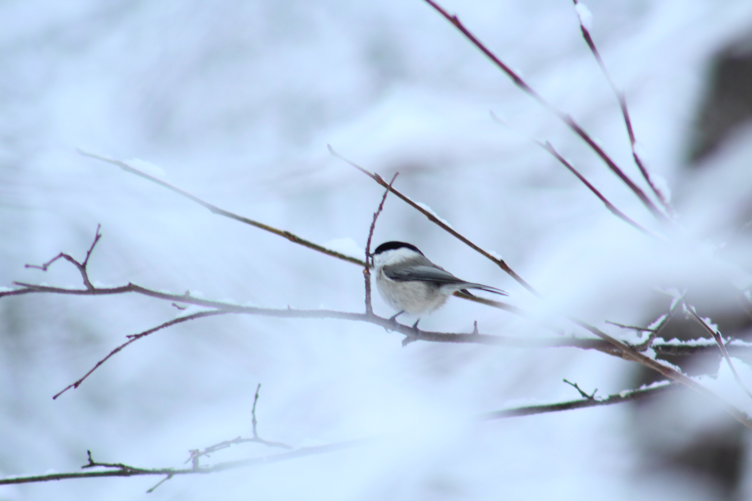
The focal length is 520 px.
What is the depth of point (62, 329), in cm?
51.9
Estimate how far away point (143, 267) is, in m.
0.502
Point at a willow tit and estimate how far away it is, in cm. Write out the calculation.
Position in the image: (415, 279)
Edges: (373, 263), (507, 294)
Apparent span = √((507 − 373)² + (294 − 263)²) = 138 px
Actual span ≈ 11.2 cm
Distance = focal length × actual span / apparent span = 520 × 11.2 / 138 = 42.2 cm
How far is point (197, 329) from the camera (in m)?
0.536
